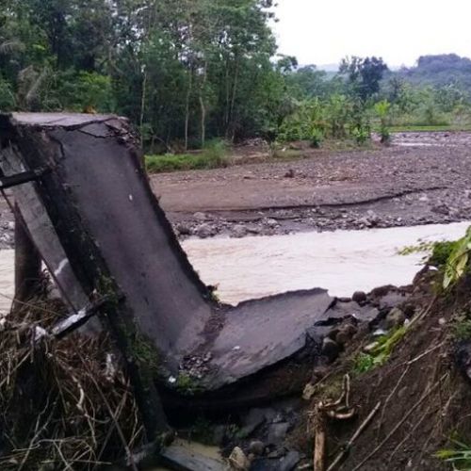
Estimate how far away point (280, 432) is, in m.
4.914
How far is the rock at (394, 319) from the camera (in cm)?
507.0
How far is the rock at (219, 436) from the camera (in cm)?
525.8
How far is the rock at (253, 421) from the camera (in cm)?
517.6
